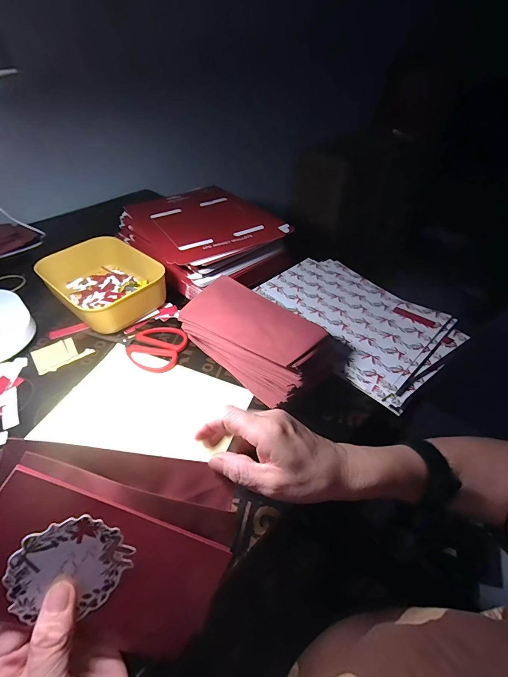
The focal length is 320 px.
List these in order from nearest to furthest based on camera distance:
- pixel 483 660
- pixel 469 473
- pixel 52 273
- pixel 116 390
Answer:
pixel 483 660 < pixel 469 473 < pixel 116 390 < pixel 52 273

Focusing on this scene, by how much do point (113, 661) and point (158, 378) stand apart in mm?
272

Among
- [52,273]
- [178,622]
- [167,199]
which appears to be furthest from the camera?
[167,199]

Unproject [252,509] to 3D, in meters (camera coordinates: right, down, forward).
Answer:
(-0.001, 0.168, 0.318)

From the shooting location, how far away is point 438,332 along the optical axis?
45.2 cm

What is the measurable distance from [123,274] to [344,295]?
390 mm

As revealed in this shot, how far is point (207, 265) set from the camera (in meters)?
0.491

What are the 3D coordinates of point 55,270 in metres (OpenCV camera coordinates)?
(-0.339, -0.116, 0.553)

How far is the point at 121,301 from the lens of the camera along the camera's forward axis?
1.536 ft

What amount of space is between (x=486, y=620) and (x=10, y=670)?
317 millimetres

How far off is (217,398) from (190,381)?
43 mm

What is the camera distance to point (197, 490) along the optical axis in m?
0.270

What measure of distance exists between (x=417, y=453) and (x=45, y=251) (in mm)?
746

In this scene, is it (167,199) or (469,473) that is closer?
(469,473)

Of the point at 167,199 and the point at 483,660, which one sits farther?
the point at 167,199

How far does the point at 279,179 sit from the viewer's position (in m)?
1.001

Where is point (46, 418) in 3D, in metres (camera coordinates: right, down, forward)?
(-0.241, 0.093, 0.377)

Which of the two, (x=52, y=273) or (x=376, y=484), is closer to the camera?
(x=376, y=484)

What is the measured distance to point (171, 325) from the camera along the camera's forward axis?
1.646ft

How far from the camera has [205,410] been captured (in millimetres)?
414

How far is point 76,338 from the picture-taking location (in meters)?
0.474

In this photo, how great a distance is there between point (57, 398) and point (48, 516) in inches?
8.91

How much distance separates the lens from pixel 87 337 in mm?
477
